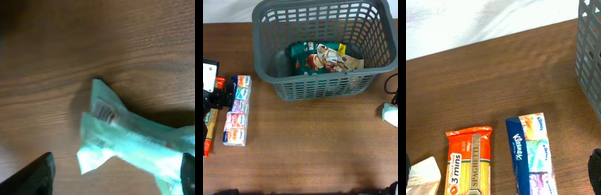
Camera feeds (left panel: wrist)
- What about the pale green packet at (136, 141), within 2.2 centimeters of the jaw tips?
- No
